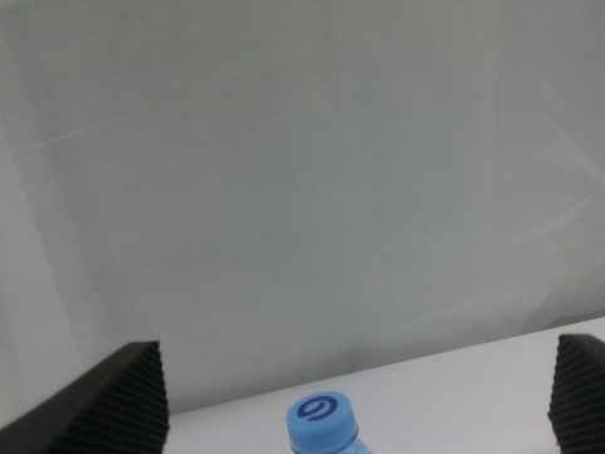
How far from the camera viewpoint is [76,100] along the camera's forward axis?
1.808ft

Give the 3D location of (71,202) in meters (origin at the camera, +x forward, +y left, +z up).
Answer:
(0.577, 0.227, 0.024)

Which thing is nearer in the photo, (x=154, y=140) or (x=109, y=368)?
(x=109, y=368)

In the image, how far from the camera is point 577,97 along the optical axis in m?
0.56

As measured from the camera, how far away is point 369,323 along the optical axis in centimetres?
61.7

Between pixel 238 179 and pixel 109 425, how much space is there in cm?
48.1

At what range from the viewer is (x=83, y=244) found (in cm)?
58.8

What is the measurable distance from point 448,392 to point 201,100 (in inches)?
14.41

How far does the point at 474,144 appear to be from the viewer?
56.9cm

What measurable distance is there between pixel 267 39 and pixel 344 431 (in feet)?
1.27

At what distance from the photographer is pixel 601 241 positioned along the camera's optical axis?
603 millimetres

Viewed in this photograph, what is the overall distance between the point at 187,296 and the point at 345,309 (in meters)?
0.17

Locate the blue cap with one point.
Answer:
(322, 414)

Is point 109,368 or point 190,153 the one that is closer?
point 109,368

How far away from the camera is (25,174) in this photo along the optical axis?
570 mm

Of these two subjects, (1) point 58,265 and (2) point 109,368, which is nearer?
(2) point 109,368

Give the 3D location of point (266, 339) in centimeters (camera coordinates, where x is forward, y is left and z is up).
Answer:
(61.9, 3.9, -12.2)

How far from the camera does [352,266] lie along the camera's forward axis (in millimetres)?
599
